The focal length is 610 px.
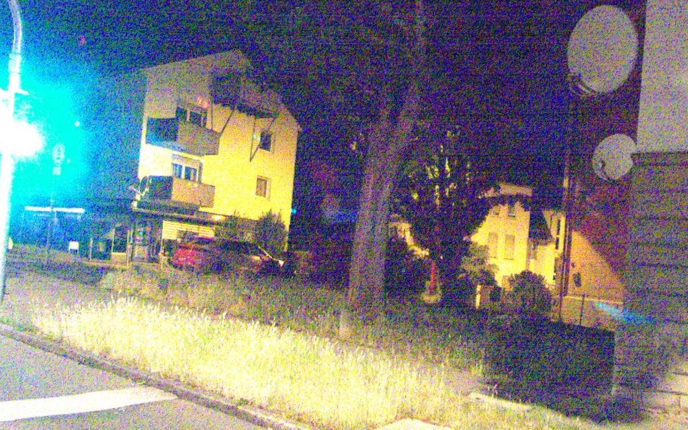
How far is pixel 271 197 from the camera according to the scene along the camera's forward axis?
3773cm

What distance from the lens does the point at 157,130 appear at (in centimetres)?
3132

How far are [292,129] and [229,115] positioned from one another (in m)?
5.15

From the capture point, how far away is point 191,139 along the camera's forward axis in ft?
103

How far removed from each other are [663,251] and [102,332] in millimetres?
6744

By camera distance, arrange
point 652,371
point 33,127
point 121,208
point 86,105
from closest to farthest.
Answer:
point 652,371 < point 33,127 < point 121,208 < point 86,105

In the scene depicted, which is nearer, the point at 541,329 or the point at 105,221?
the point at 541,329

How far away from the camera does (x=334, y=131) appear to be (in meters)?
22.9

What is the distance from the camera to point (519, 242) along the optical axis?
41.3 metres

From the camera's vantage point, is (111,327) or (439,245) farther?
(439,245)

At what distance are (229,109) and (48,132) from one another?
9905 millimetres

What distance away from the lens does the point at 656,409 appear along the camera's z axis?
6.54 meters

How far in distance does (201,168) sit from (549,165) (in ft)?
93.4

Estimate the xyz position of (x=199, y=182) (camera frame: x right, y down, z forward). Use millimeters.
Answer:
(-7564, -1617, 33675)

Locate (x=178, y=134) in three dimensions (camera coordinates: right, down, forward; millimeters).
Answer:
(-7805, -3653, 30630)

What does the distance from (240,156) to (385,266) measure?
977 inches

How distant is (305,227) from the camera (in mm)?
54208

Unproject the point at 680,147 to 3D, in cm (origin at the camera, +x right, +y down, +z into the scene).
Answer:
(394, -77, 682)

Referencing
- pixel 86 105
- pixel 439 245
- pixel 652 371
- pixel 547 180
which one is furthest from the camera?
pixel 547 180

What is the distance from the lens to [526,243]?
41.5 m

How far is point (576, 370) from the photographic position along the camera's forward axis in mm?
8580

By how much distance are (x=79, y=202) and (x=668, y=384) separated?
31254 mm

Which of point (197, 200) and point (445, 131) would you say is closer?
point (445, 131)
